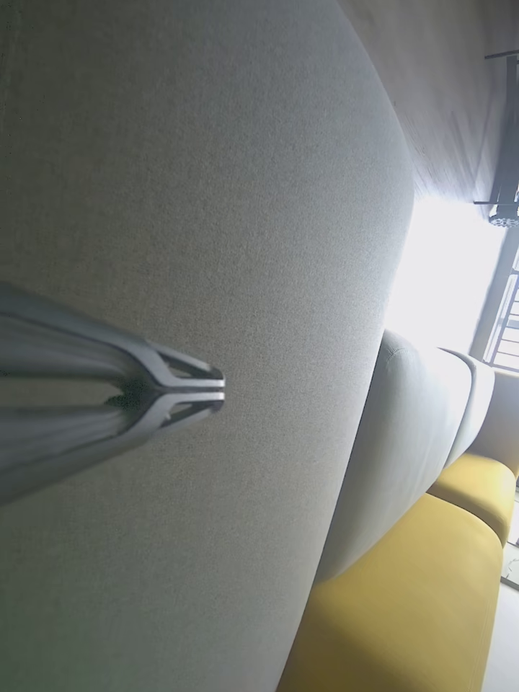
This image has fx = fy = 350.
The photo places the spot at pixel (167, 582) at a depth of 25 cm.
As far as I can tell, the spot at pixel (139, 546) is 23 cm from the camera.
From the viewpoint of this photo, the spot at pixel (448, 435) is 115 cm away.
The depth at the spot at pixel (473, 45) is 151 cm.
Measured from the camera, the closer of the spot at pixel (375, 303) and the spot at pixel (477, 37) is the spot at pixel (375, 303).
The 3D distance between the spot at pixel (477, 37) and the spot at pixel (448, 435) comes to 169 cm.
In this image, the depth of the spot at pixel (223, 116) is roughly 22 cm.
